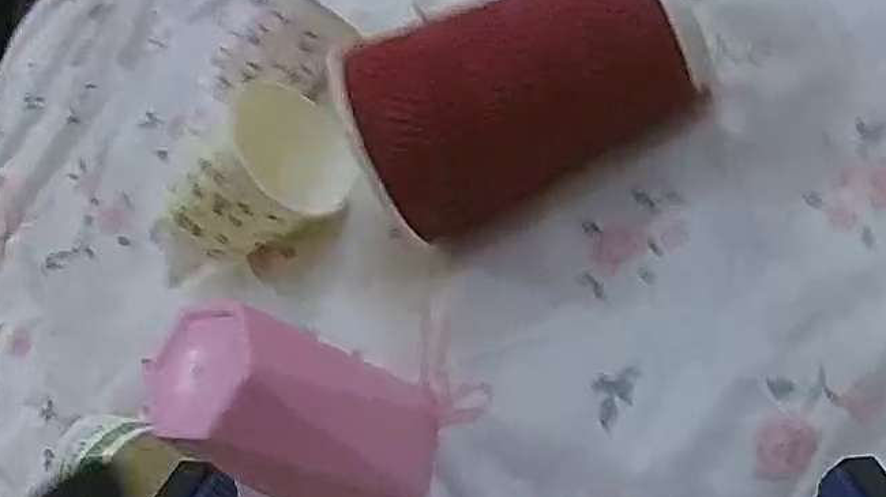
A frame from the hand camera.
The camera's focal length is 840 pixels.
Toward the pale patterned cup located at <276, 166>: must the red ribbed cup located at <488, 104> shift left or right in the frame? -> left
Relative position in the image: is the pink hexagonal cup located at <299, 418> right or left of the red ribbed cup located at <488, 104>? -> left
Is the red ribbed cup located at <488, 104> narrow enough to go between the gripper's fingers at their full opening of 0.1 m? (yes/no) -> yes
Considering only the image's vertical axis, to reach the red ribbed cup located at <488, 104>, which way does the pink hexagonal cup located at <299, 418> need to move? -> up
